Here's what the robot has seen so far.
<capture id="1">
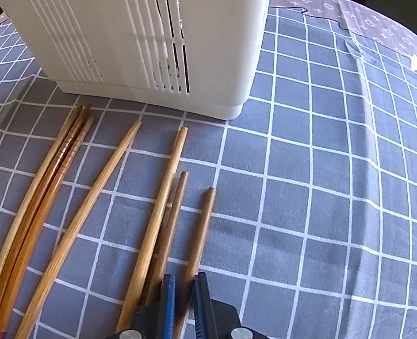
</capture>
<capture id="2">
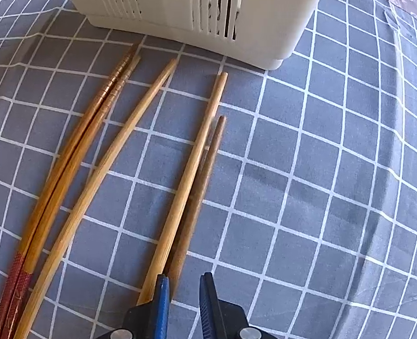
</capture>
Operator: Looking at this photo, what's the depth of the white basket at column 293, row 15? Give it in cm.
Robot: 10.1 cm
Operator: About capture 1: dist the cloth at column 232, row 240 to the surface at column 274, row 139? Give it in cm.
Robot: 6.6 cm
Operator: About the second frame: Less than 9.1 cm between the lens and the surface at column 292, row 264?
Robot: No
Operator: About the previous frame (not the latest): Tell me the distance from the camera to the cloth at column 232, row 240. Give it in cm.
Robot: 13.2 cm
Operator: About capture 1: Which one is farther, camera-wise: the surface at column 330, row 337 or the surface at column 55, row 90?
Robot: The surface at column 55, row 90
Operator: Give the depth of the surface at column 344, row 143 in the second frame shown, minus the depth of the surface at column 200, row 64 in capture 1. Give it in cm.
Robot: 2.4 cm
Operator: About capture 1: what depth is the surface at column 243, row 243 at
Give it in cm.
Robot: 13.1 cm
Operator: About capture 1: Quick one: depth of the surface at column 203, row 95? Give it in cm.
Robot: 14.4 cm
